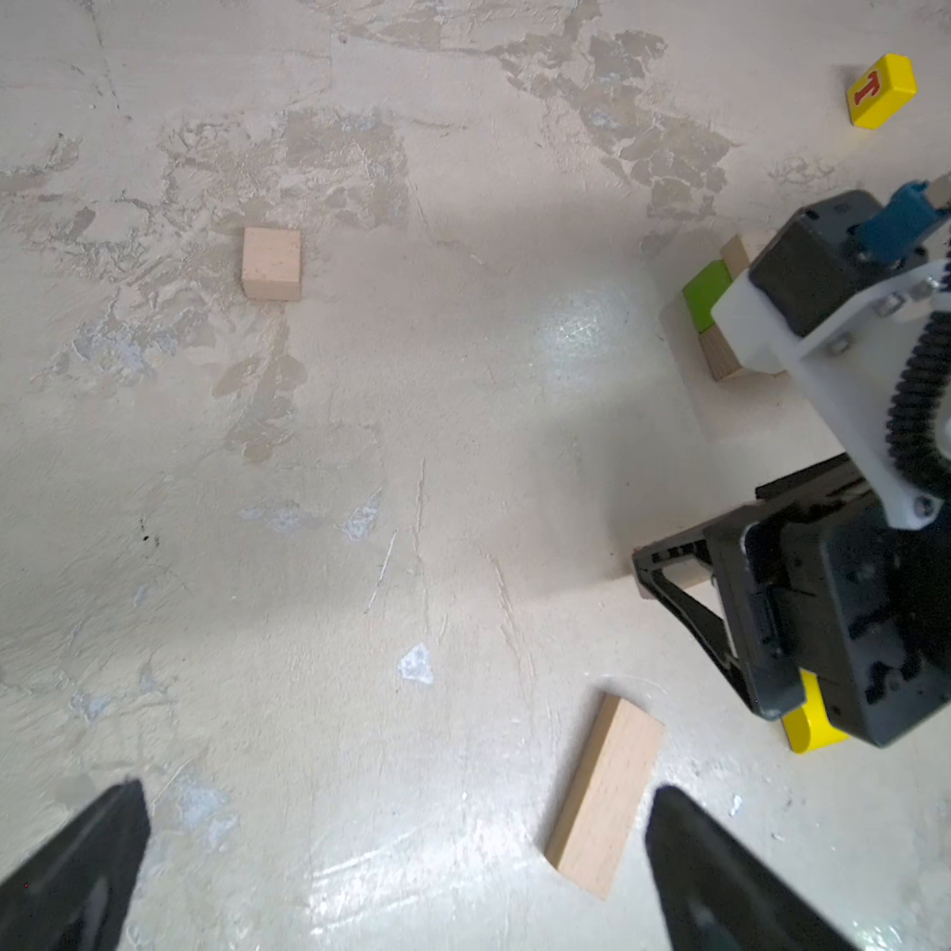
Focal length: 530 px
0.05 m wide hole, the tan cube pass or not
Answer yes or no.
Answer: yes
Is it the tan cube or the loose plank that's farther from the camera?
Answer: tan cube
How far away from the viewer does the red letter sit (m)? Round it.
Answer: 0.37
